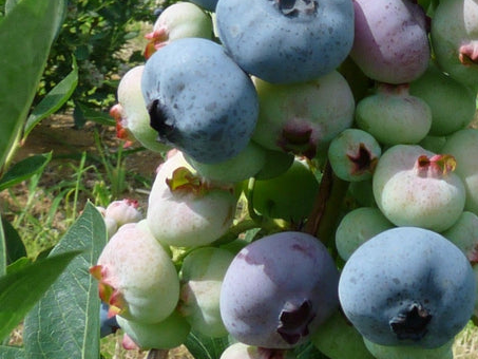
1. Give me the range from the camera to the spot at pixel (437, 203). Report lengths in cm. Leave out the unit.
21.8
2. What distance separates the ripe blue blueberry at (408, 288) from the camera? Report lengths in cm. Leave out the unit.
21.1
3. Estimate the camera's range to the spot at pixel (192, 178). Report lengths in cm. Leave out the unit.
22.8
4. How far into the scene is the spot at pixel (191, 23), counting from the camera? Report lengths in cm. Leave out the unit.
22.8
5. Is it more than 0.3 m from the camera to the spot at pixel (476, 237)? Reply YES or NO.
NO
